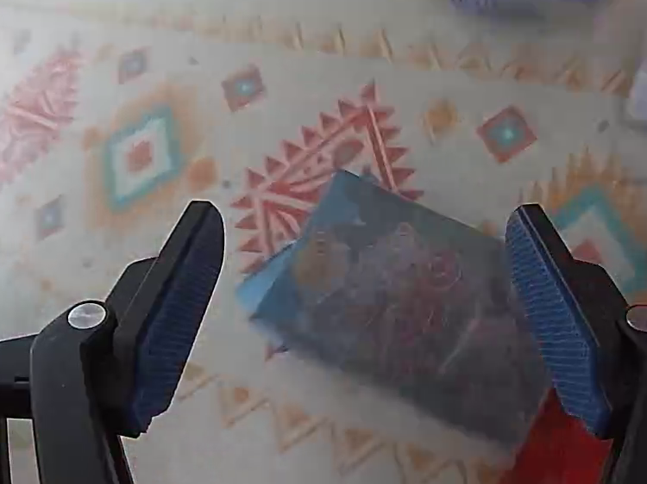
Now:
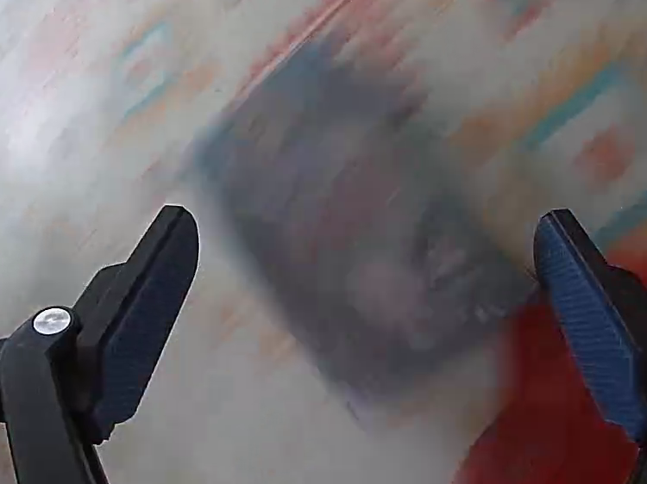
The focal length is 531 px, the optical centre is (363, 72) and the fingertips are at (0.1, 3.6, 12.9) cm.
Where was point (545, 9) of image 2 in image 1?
[533, 140]
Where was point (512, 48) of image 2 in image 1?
[506, 171]
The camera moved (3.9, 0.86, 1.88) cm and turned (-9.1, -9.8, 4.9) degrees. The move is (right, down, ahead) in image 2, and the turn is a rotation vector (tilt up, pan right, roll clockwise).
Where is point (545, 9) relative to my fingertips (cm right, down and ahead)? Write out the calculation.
In image 1: (533, 140)
Lens distortion: small
With the camera's turn undone = (533, 140) rotated by (9.1, 9.8, -4.9) degrees = (641, 37)
Parallax in x = 641 − 545 = 96 px
Pixels from centre = 641 − 363 = 278 px
Depth = (focal length × move right − pixels from centre × move ahead) ÷ parallax = (531 × 3.9 − 278 × 1.88) ÷ 96 = (2070.9 − 522.64) ÷ 96 = 1548.26 ÷ 96 = 16.1 cm
Right of the camera ≈ 5.8 cm
Down from the camera ≈ -2.0 cm
From the fingertips = (right, down, depth) − fingertips = (5.8, -2.0, 16.1) − (0.1, 3.6, 12.9) = (5.7, -5.6, 3.2) cm
Between the fingers? no
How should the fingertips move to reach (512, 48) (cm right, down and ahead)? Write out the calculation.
In image 1: (506, 171)
Lens distortion: small
With the camera's turn undone = (506, 171) rotated by (9.1, 9.8, -4.9) degrees = (611, 72)
Parallax in x = 611 − 512 = 99 px
Pixels from centre = 611 − 363 = 248 px
Depth = (focal length × move right − pixels from centre × move ahead) ÷ parallax = (531 × 3.9 − 248 × 1.88) ÷ 99 = (2070.9 − 466.24) ÷ 99 = 1604.66 ÷ 99 = 16.2 cm
Right of the camera ≈ 4.7 cm
Down from the camera ≈ -0.8 cm
From the fingertips = (right, down, depth) − fingertips = (4.7, -0.8, 16.2) − (0.1, 3.6, 12.9) = (4.6, -4.4, 3.3) cm
Between the fingers? no
